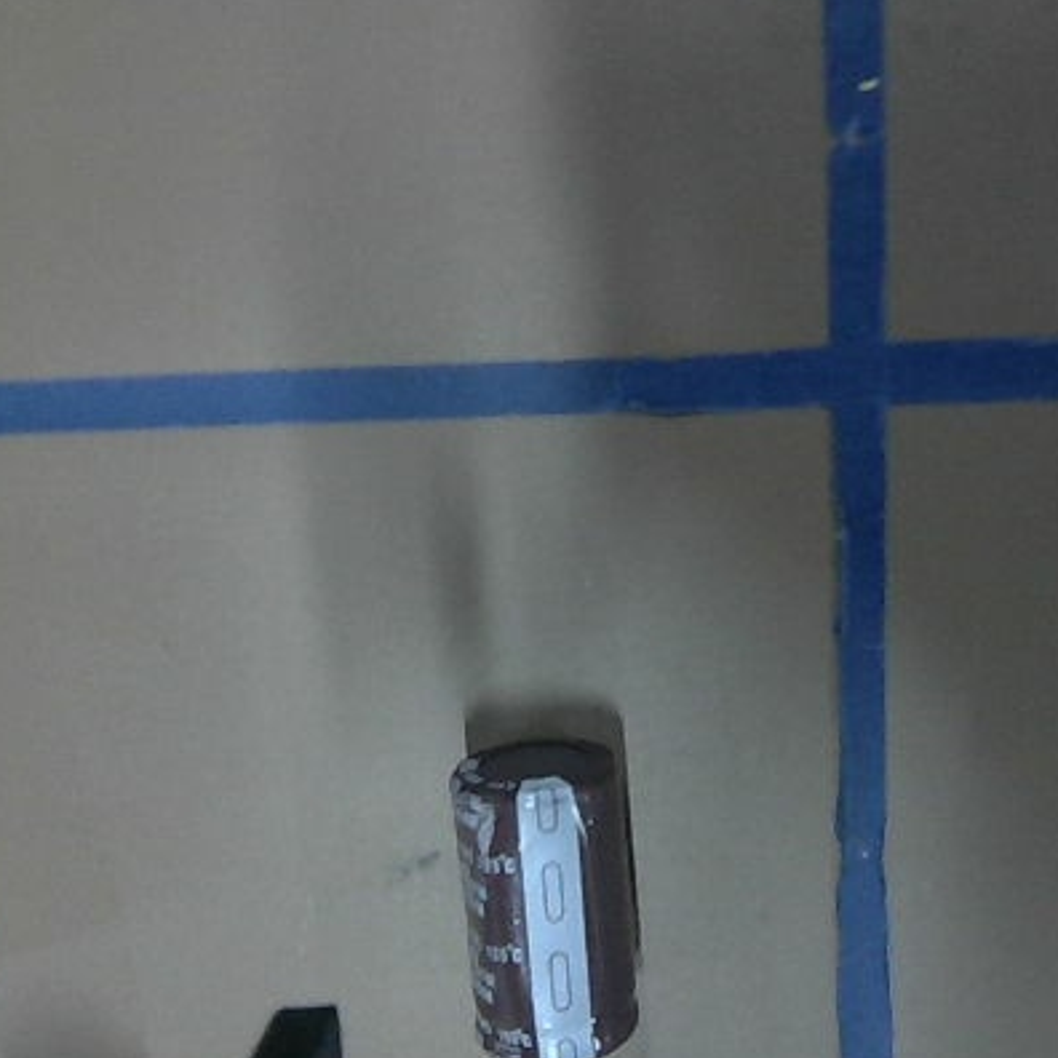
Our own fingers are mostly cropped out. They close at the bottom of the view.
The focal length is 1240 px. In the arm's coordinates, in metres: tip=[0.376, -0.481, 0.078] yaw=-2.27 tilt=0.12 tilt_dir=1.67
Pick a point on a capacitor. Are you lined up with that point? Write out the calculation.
Capacitor: pixel (546, 904)
Spot straight below the gripper: (711, 815)
Gap right in the picture ≈ -0.027 m
Gap up in the picture ≈ -0.005 m
Picture right, in the arm's axes = (cos(yaw), sin(yaw)) = (cos(-2.27), sin(-2.27)) = (-0.644, -0.765)
Picture up, in the arm's axes = (-sin(yaw), cos(yaw)) = (0.765, -0.644)
Move = gap right * picture right + gap up * picture up = -0.027 * (-0.644, -0.765) + (-0.005) * (0.765, -0.644) = (0.014, 0.024) m
Target = tip + move = (0.376, -0.481) + (0.014, 0.024) = (0.390, -0.457) m
Length of the move = sqrt(0.014^2 + 0.024^2) = 0.028 m
Lined up (within 0.02 m)? 0.028 >= 0.02, so no
